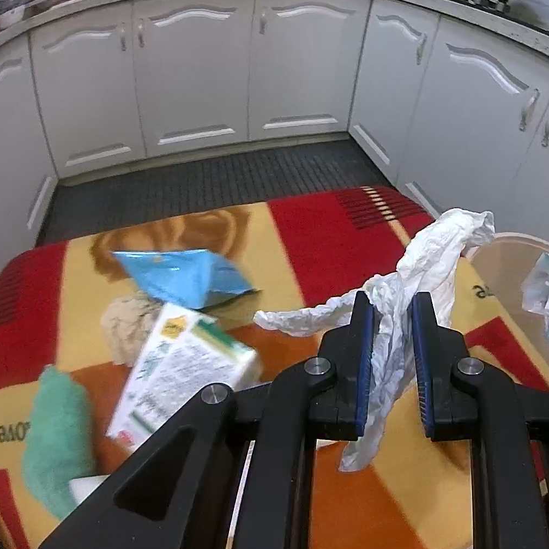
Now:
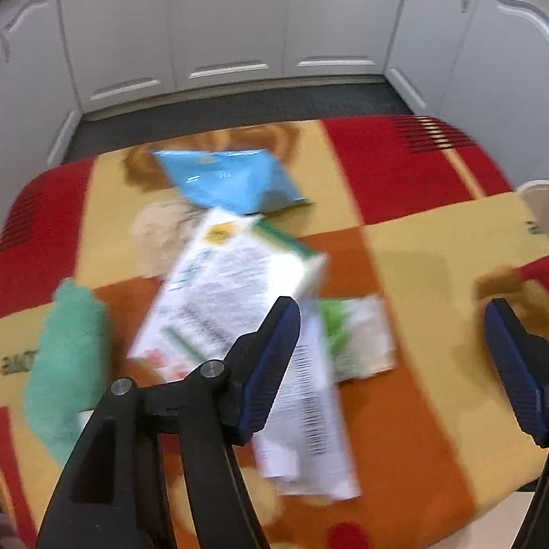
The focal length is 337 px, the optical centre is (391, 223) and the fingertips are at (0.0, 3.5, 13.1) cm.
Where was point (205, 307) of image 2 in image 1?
[162, 396]
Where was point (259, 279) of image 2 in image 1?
[202, 374]
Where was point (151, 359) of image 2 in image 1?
[123, 438]
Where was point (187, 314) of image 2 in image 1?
[149, 401]
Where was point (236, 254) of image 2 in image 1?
[185, 350]
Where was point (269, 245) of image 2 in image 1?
[208, 343]
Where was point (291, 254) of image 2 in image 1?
[226, 352]
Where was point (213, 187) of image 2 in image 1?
[167, 283]
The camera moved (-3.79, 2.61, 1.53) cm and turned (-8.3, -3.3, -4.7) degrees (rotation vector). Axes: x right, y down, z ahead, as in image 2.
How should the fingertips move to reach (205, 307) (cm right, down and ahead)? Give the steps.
Match in image 1: (162, 396)
Lens distortion: too large to triangulate
Estimated depth ≈ 14.2 cm
Right of the camera ≈ -9.0 cm
Down from the camera ≈ 4.1 cm
From the fingertips = (right, down, depth) - fingertips = (-9.0, 4.1, 14.2) - (0.0, 3.5, 13.1) = (-9.0, 0.6, 1.1) cm
Between the fingers? no
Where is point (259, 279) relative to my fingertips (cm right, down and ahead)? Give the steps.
Match in image 1: (202, 374)
Lens distortion: too large to triangulate
Estimated depth ≈ 15.7 cm
Right of the camera ≈ -6.6 cm
Down from the camera ≈ 2.8 cm
From the fingertips = (right, down, depth) - fingertips = (-6.6, 2.8, 15.7) - (0.0, 3.5, 13.1) = (-6.6, -0.7, 2.6) cm
Between the fingers? no
